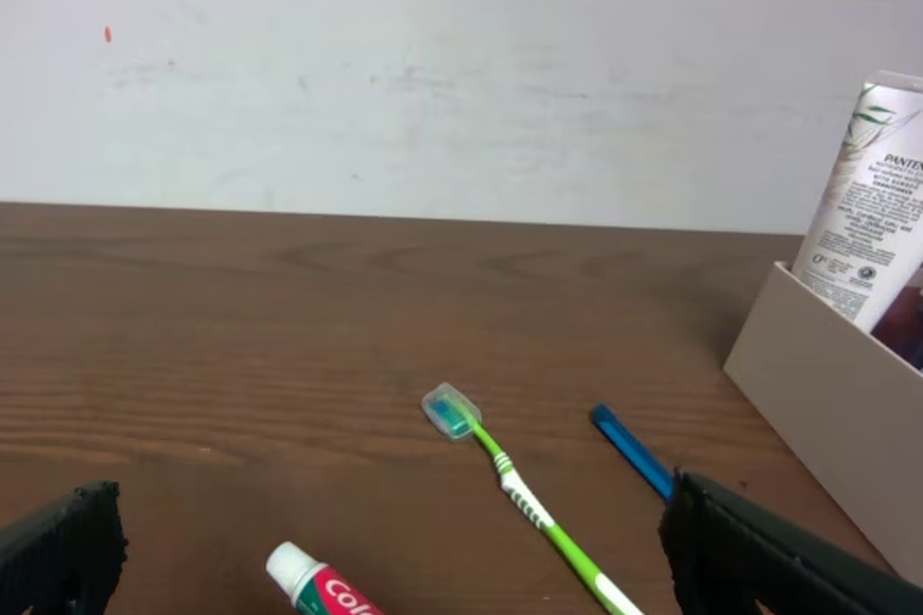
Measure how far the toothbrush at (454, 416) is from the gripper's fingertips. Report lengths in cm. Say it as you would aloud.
twenty-six centimetres
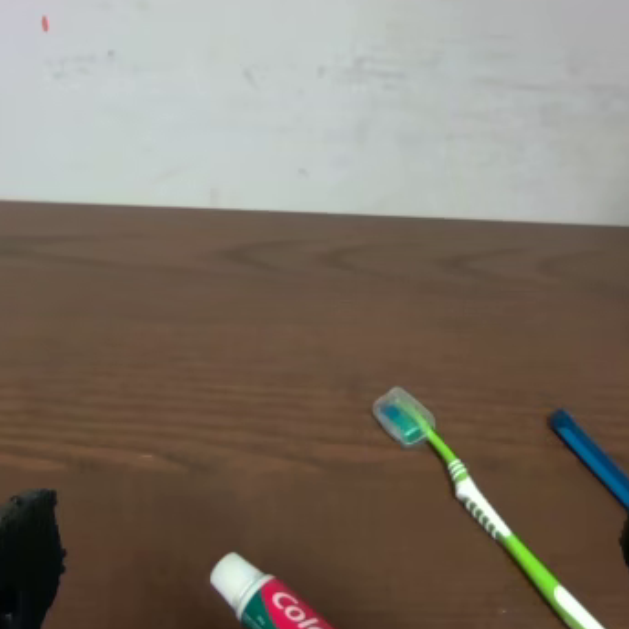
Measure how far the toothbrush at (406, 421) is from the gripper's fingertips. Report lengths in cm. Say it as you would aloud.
twenty-six centimetres
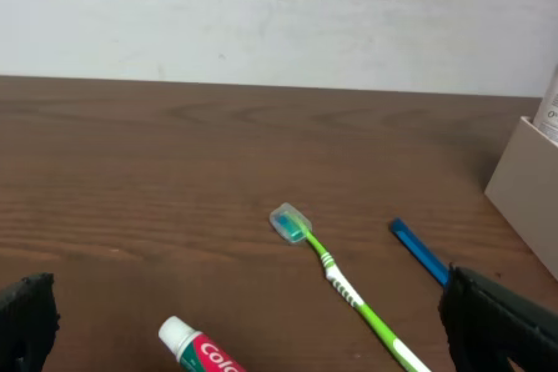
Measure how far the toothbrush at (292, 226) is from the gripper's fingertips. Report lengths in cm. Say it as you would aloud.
twenty-six centimetres
